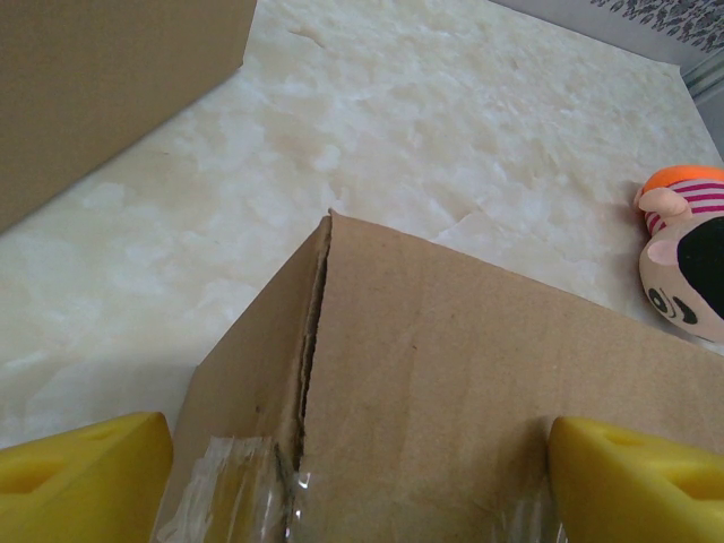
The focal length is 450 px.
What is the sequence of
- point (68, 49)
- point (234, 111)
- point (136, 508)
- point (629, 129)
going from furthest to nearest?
point (629, 129) → point (234, 111) → point (68, 49) → point (136, 508)

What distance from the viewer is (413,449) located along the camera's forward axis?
0.085 meters

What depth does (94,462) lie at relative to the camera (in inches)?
2.73

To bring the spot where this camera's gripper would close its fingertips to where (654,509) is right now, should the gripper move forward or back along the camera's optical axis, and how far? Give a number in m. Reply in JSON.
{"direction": "back", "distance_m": 0.031}

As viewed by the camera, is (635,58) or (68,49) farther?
(635,58)

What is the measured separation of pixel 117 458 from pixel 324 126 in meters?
0.243

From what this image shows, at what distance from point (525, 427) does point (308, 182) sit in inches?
7.84

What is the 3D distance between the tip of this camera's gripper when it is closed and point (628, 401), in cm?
6.9

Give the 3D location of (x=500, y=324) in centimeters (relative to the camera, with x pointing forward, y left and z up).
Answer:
(10.2, -3.4, -1.1)

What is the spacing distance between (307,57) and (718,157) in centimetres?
54.1

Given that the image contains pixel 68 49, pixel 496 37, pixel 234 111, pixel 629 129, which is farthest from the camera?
pixel 629 129

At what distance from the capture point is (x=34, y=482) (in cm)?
7.2

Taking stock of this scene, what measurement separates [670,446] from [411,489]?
46 millimetres

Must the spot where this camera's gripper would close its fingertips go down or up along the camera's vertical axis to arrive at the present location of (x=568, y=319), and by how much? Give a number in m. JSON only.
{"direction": "up", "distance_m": 0.023}

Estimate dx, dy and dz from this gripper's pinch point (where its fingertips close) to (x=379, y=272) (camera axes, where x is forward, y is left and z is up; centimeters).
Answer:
(0.1, -0.4, 3.5)

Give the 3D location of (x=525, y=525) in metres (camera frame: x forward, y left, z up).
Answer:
(0.089, -0.034, -0.050)

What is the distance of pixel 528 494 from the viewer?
0.299ft

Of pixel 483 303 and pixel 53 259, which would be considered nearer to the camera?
pixel 483 303

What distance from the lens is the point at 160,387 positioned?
0.194 m

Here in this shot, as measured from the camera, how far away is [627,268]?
379mm

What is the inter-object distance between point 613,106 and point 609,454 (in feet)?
1.632

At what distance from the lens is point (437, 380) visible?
0.092 metres

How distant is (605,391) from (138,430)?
4.12 inches

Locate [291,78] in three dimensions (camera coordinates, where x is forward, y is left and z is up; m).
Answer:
(0.283, 0.040, 0.126)

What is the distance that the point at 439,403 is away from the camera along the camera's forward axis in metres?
0.090

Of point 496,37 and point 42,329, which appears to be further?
point 496,37

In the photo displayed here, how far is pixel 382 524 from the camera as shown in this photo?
0.259 feet
